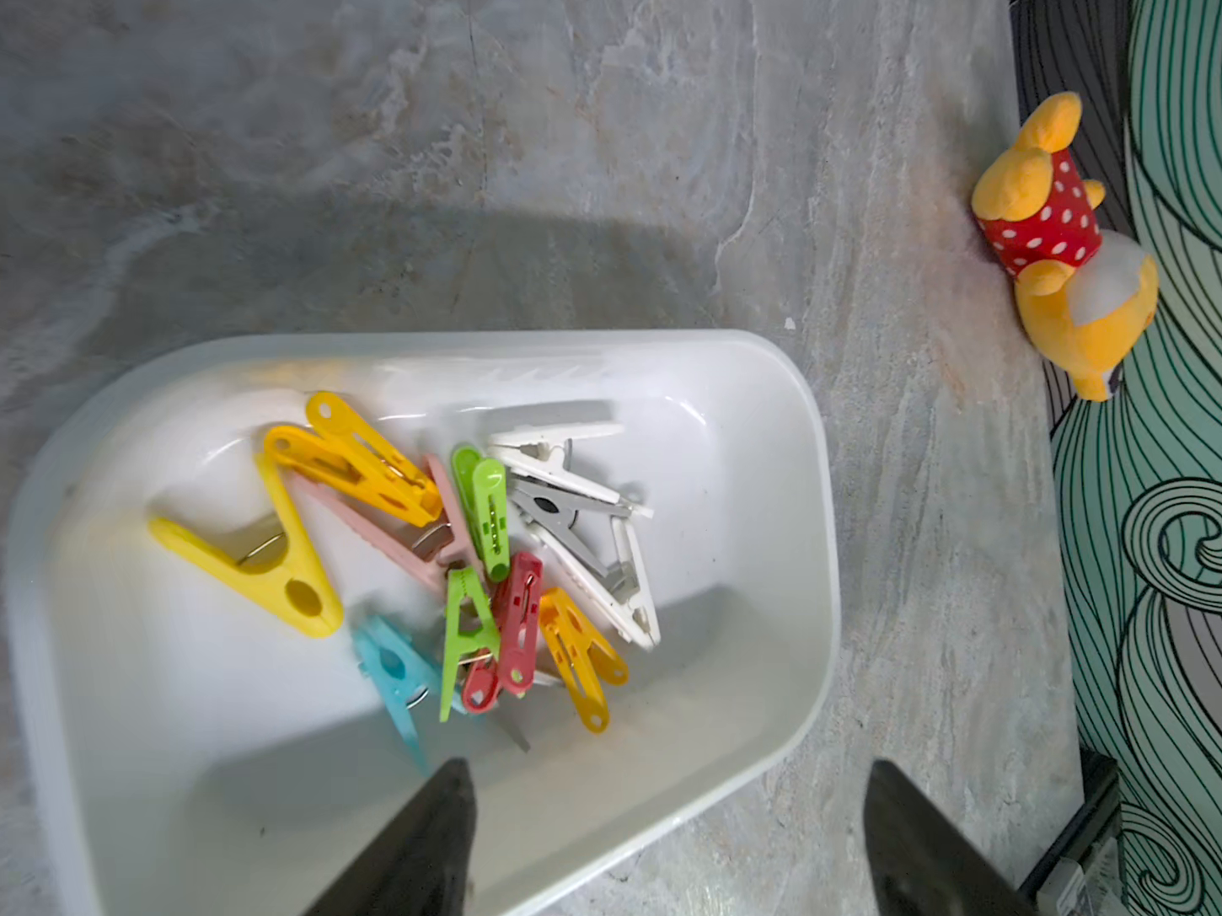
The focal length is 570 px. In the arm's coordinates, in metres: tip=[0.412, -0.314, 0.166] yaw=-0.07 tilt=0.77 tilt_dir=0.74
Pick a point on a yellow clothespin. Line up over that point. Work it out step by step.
Yellow clothespin: at (280, 581)
Spot straight below the gripper: (468, 627)
Gap right in the picture ≈ -0.057 m
Gap up in the picture ≈ 0.019 m
Picture right, in the arm's axes = (cos(yaw), sin(yaw)) = (cos(-0.07), sin(-0.07)) = (0.998, -0.070)
Picture up, in the arm's axes = (-sin(yaw), cos(yaw)) = (0.070, 0.998)
Move = gap right * picture right + gap up * picture up = -0.057 * (0.998, -0.070) + 0.019 * (0.070, 0.998) = (-0.056, 0.023) m
Target = tip + move = (0.412, -0.314) + (-0.056, 0.023) = (0.356, -0.291) m
Length of the move = sqrt((-0.056)^2 + 0.023^2) = 0.061 m
Lined up to begin with (within 0.02 m)? 0.061 >= 0.02, so no
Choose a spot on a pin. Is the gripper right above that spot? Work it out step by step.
Pin: at (589, 662)
Spot straight below the gripper: (468, 627)
Gap right in the picture ≈ 0.055 m
Gap up in the picture ≈ -0.023 m
Picture right, in the arm's axes = (cos(yaw), sin(yaw)) = (cos(-0.07), sin(-0.07)) = (0.998, -0.070)
Picture up, in the arm's axes = (-sin(yaw), cos(yaw)) = (0.070, 0.998)
Move = gap right * picture right + gap up * picture up = 0.055 * (0.998, -0.070) + (-0.023) * (0.070, 0.998) = (0.053, -0.027) m
Target = tip + move = (0.412, -0.314) + (0.053, -0.027) = (0.465, -0.341) m
Length of the move = sqrt(0.053^2 + (-0.027)^2) = 0.059 m
Lined up (within 0.02 m)? 0.059 >= 0.02, so no
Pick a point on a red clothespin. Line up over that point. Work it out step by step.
Red clothespin: at (510, 672)
Spot straight below the gripper: (468, 627)
Gap right in the picture ≈ 0.014 m
Gap up in the picture ≈ -0.017 m
Picture right, in the arm's axes = (cos(yaw), sin(yaw)) = (cos(-0.07), sin(-0.07)) = (0.998, -0.070)
Picture up, in the arm's axes = (-sin(yaw), cos(yaw)) = (0.070, 0.998)
Move = gap right * picture right + gap up * picture up = 0.014 * (0.998, -0.070) + (-0.017) * (0.070, 0.998) = (0.013, -0.018) m
Target = tip + move = (0.412, -0.314) + (0.013, -0.018) = (0.425, -0.332) m
Length of the move = sqrt(0.013^2 + (-0.018)^2) = 0.022 m
Lined up to begin with (within 0.02 m)? 0.022 >= 0.02, so no
